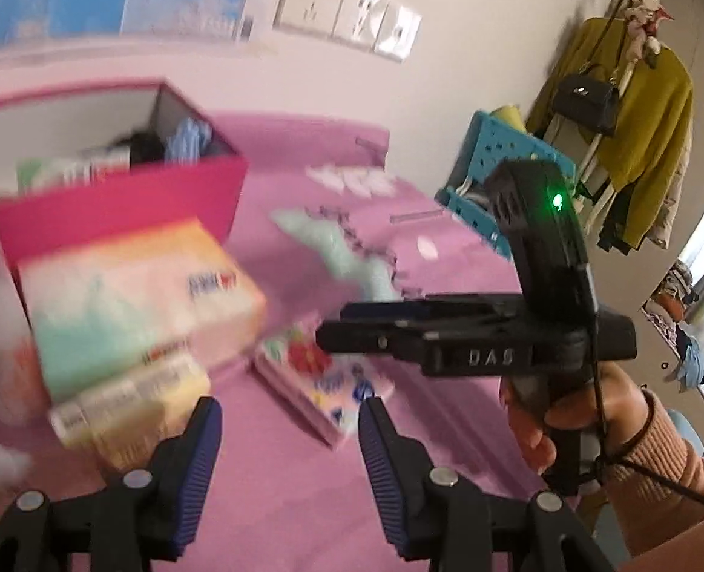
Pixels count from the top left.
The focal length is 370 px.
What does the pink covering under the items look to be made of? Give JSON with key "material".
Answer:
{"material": "fabric"}
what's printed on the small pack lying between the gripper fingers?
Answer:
colorful flowers
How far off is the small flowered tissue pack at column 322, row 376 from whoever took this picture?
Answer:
20.8 cm
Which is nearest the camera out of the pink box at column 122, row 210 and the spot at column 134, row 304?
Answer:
the spot at column 134, row 304
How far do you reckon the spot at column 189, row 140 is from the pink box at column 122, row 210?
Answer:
7.8 cm
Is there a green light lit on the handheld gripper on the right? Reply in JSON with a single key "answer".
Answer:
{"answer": "yes"}
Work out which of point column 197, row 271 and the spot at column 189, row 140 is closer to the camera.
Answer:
point column 197, row 271
